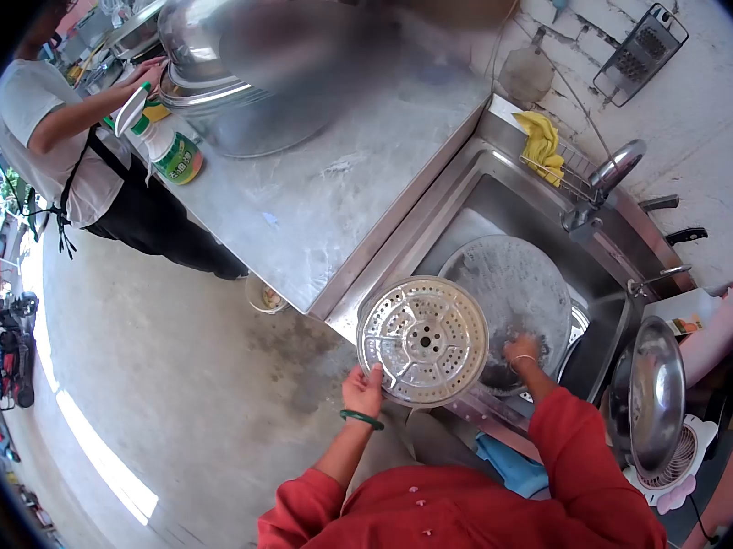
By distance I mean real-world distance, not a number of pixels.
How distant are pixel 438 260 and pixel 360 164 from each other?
1.269 ft

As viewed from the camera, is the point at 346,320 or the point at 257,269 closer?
the point at 257,269

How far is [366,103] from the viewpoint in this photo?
444mm

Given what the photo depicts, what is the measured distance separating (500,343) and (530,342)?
74 millimetres

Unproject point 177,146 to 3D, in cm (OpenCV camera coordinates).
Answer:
(-30.4, -20.1, 33.5)

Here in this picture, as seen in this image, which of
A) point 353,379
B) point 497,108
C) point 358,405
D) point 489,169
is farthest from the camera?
point 489,169

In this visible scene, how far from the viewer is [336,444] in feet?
1.162

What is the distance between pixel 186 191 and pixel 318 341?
3.154ft

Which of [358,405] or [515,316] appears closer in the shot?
[358,405]

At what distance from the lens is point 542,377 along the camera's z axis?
421 millimetres

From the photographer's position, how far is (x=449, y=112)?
0.439 metres

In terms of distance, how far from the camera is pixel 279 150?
0.417 metres

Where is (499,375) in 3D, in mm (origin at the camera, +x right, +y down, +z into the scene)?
(295, 227, 549)

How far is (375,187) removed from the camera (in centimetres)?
40.2

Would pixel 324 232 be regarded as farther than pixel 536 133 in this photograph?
No

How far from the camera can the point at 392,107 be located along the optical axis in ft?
1.446

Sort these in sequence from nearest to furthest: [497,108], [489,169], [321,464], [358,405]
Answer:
[321,464] → [358,405] → [497,108] → [489,169]

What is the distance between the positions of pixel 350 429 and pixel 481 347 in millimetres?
270

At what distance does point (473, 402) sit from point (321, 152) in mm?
505

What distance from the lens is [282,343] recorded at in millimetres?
1268

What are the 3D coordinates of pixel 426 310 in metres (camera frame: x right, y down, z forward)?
(0.106, 0.064, 0.490)

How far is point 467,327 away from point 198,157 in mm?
567

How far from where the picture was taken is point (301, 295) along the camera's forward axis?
1.191ft
